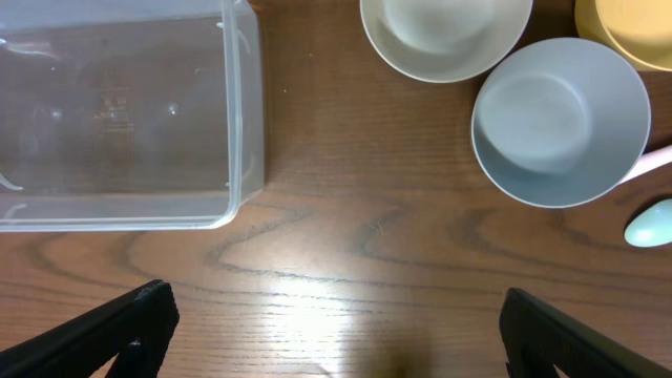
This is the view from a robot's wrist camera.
> Of right or left, which half of the picture contains the part of the container seen at x=131, y=103?
Left
> To put the yellow bowl seen at x=626, y=24 at the image centre by turning the camera, should the camera turn right or left?
Right
